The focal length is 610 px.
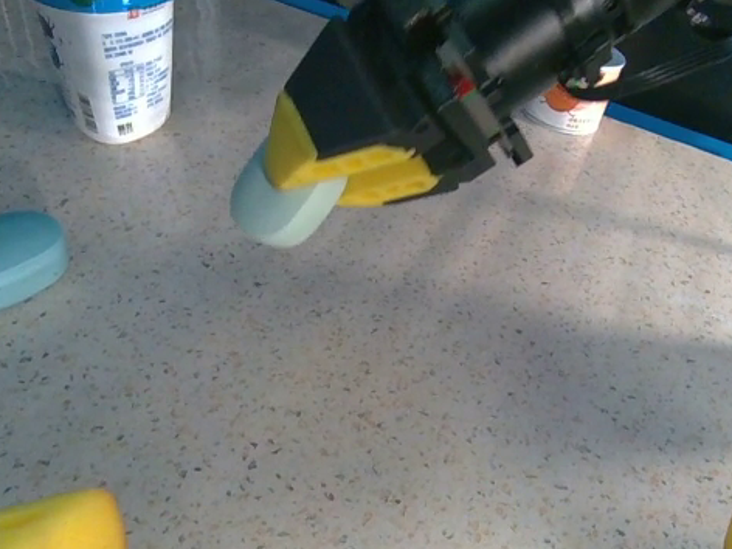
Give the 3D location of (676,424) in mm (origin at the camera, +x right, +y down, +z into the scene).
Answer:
(157, 75, 289)

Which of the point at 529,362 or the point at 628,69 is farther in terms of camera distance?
the point at 628,69

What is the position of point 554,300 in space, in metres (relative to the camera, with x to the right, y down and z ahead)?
(0.112, 0.015, 0.351)

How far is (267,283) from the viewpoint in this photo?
0.332 meters

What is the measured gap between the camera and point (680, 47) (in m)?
0.566

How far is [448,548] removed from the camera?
0.228 m

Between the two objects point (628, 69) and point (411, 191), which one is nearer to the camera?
point (411, 191)

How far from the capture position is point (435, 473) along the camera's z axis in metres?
0.253

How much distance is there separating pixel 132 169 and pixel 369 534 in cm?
27.8

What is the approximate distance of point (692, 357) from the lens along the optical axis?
1.077ft

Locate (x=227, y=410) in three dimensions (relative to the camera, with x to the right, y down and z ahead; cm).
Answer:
(-6.0, 5.9, 26.6)

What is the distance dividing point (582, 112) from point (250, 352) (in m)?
0.373

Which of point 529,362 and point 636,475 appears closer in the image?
point 636,475

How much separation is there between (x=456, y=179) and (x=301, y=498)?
0.506 ft

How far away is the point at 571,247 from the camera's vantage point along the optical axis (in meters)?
0.395

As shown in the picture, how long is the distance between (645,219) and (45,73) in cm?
46.3

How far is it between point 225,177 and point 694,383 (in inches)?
12.15

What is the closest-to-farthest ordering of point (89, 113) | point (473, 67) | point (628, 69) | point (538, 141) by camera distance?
point (473, 67) → point (89, 113) → point (538, 141) → point (628, 69)

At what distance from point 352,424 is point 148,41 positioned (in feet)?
0.881

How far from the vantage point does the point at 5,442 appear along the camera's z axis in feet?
0.796

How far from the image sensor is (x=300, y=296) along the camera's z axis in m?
0.327

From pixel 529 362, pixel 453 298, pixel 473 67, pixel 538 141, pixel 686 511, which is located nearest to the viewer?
pixel 473 67

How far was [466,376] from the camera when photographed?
29.8 centimetres
